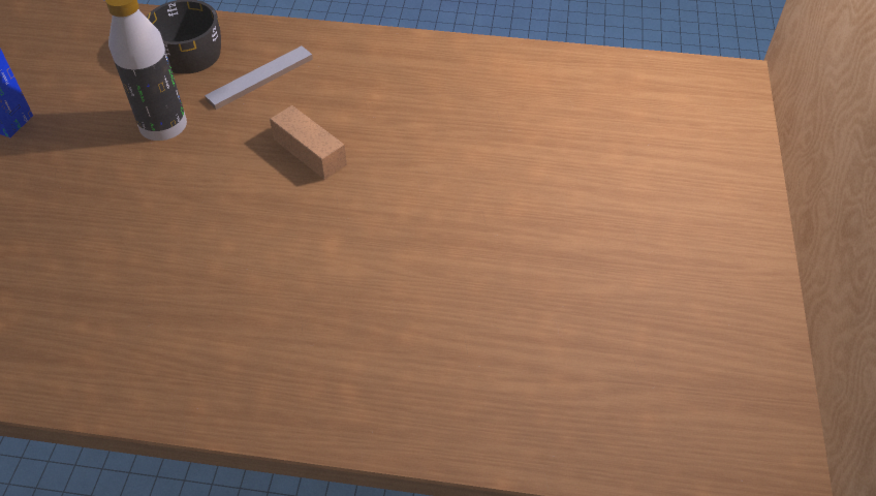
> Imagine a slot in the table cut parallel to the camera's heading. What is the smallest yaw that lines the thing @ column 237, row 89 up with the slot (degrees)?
Approx. 48°
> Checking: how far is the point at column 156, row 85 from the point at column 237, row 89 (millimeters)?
Approx. 121 millimeters
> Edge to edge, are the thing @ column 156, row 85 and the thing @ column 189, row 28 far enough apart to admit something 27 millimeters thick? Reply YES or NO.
YES
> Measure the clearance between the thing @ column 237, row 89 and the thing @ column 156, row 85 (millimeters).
Approx. 33 millimeters
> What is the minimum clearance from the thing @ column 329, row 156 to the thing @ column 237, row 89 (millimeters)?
Approx. 85 millimeters
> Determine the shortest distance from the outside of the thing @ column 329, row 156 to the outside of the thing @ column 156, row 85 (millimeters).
Approx. 108 millimeters
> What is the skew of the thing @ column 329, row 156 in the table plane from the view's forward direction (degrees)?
Approx. 45°
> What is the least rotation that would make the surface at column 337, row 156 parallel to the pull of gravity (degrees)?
Approx. 1°
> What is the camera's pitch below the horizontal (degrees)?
Approx. 51°
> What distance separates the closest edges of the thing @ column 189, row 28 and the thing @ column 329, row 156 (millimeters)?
Approx. 153 millimeters
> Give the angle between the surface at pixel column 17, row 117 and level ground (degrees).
Approx. 90°
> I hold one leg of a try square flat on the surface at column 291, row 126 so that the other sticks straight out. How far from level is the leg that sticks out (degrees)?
Approx. 89°
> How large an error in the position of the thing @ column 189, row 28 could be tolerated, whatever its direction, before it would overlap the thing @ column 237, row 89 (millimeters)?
Approx. 47 millimeters
